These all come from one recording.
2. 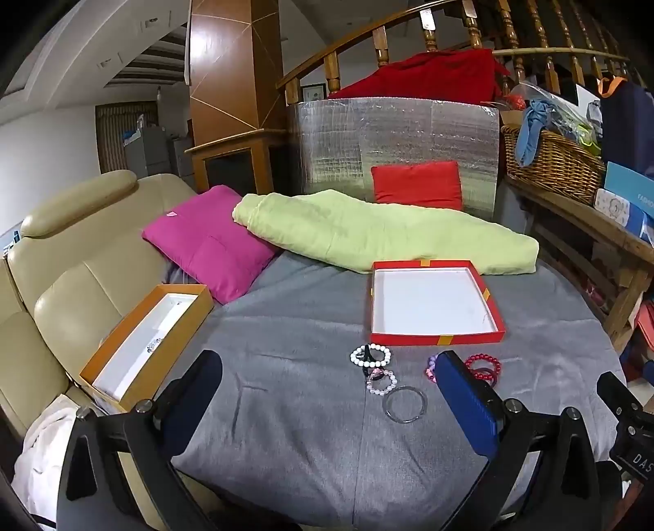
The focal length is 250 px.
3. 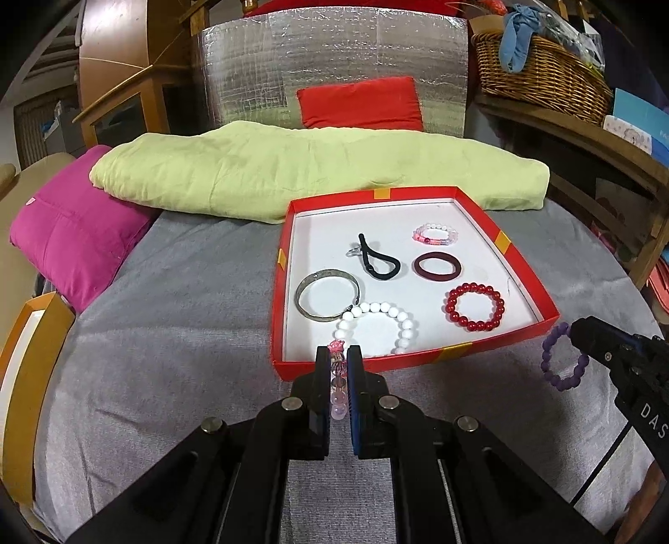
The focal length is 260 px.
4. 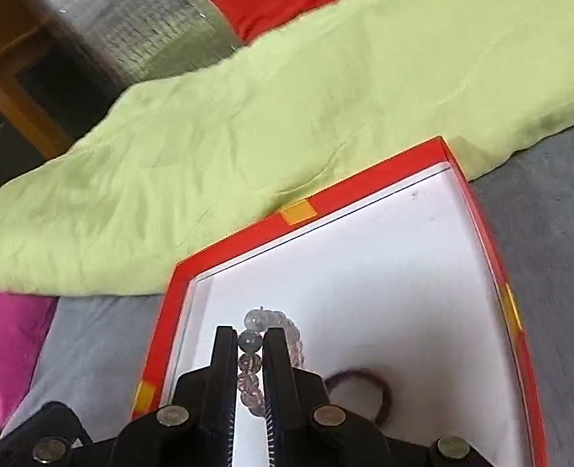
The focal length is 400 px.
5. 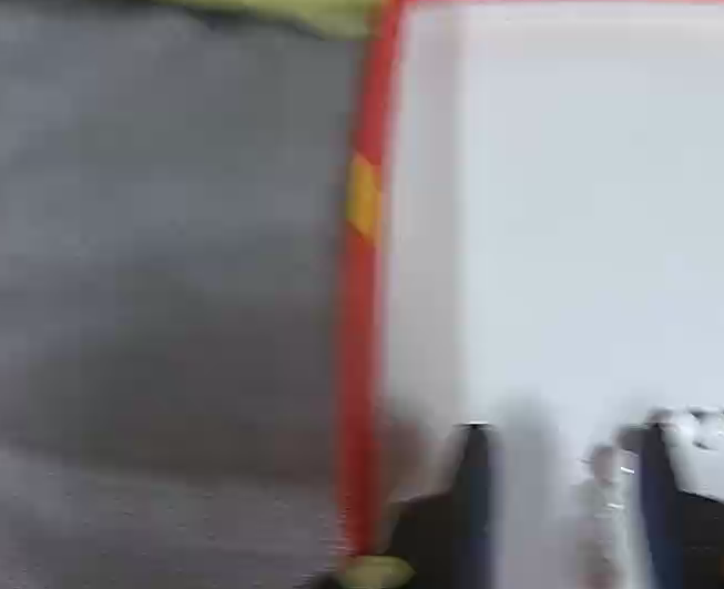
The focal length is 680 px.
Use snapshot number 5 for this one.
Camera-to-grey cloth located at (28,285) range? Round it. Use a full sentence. The image puts the grey cloth located at (28,285) at a depth of 22cm.
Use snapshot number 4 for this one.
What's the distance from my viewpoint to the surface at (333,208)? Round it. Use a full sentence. The surface at (333,208) is at a depth of 31cm.
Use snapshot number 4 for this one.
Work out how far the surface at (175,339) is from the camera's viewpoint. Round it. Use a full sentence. Along the camera's viewing axis, the surface at (175,339) is 33cm out.
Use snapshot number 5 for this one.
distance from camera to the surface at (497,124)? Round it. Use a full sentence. The depth of the surface at (497,124) is 23cm.
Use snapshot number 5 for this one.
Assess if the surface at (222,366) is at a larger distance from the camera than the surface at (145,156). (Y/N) N
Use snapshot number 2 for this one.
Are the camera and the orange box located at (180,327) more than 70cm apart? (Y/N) N
